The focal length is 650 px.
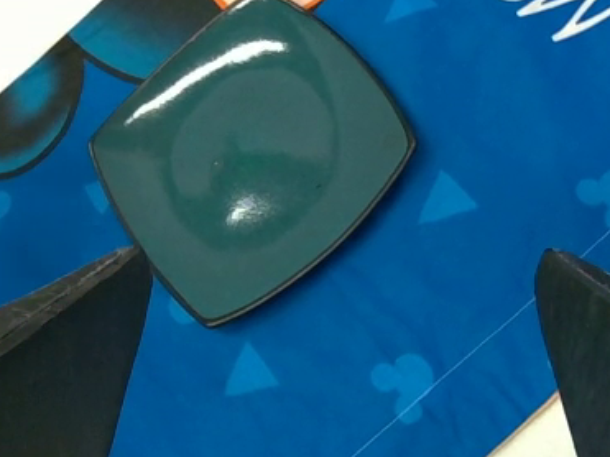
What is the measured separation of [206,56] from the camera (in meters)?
0.439

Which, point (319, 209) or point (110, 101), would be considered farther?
point (110, 101)

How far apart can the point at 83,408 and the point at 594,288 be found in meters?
0.092

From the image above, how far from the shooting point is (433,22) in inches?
15.86

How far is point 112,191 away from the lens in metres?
0.439

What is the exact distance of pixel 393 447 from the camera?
357 millimetres

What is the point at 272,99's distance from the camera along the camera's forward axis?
1.369 ft

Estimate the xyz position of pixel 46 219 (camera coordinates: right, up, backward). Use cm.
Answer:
(-18.5, 0.7, -47.4)

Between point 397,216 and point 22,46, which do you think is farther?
point 22,46

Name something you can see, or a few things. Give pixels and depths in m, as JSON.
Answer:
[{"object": "plate", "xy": [249, 153], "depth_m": 0.416}]

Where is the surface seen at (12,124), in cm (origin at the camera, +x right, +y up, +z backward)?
(-22.7, 8.2, -50.7)

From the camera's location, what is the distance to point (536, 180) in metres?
0.361

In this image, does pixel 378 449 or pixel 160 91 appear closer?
pixel 378 449

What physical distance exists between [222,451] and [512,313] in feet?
0.604

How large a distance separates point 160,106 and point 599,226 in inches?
11.36

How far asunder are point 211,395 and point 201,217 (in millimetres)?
108

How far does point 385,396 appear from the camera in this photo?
0.364 m

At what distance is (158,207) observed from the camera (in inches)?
16.80
